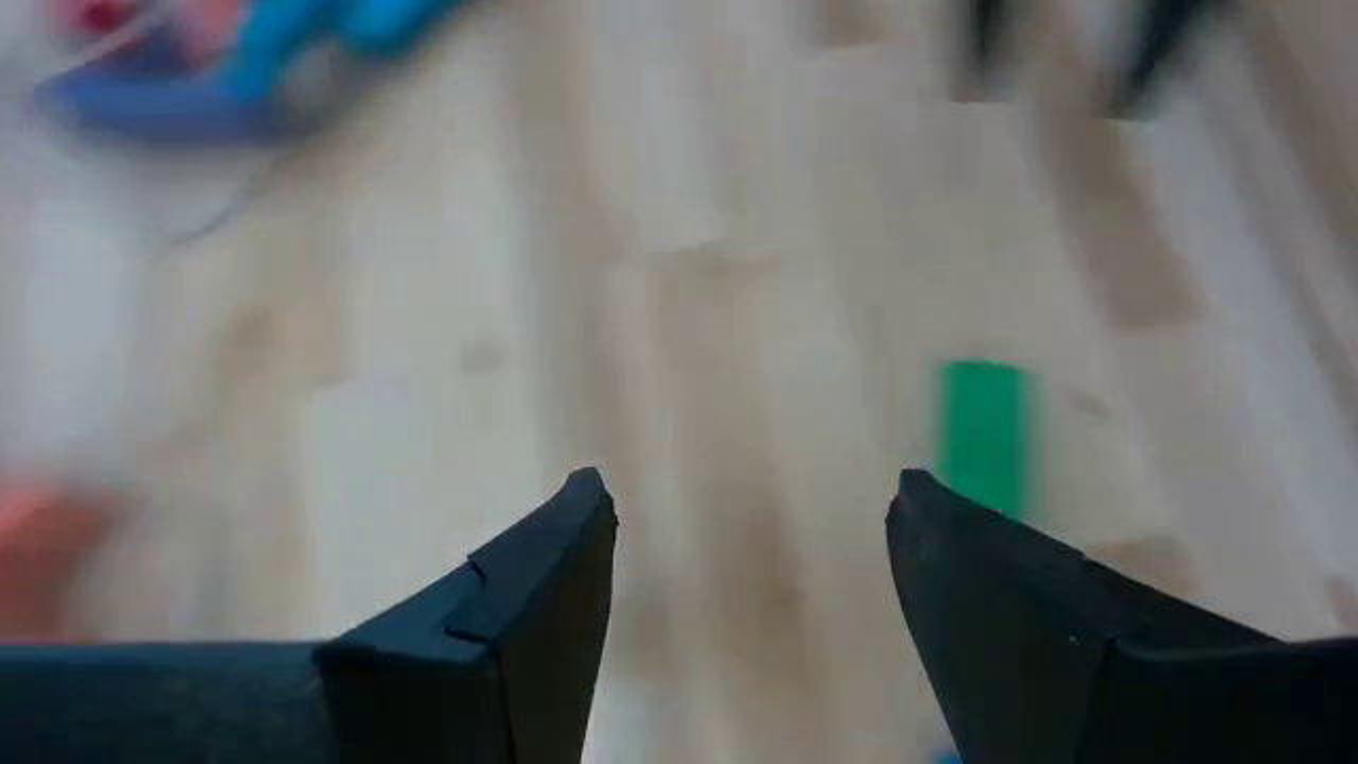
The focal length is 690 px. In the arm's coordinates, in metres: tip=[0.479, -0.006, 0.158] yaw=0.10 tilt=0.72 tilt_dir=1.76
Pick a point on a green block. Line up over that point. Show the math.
Green block: pixel (983, 395)
Where the gripper would land: (750, 586)
Offset right in the image ≈ 0.086 m
Offset up in the image ≈ 0.064 m
Image right, in the arm's axes = (cos(yaw), sin(yaw)) = (cos(0.10), sin(0.10)) = (0.995, 0.100)
Image up, in the arm's axes = (-sin(yaw), cos(yaw)) = (-0.100, 0.995)
Move = offset right · image right + offset up · image up = 0.086 · (0.995, 0.100) + 0.064 · (-0.100, 0.995) = (0.079, 0.072) m
New position = tip + move = (0.479, -0.006) + (0.079, 0.072) = (0.558, 0.066) m
Length of the move = √(0.079² + 0.072²) = 0.107 m
Lined up to begin with (within 0.02 m)? 0.107 ≥ 0.02, so no
